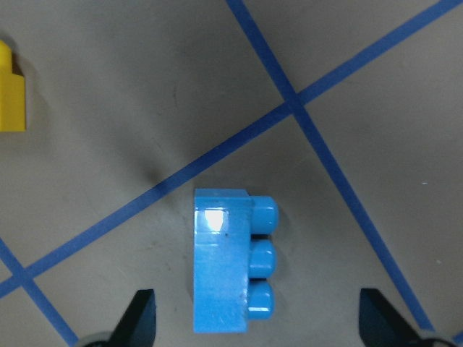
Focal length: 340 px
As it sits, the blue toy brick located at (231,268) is 33 mm tall.
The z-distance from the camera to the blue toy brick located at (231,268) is 224 mm.
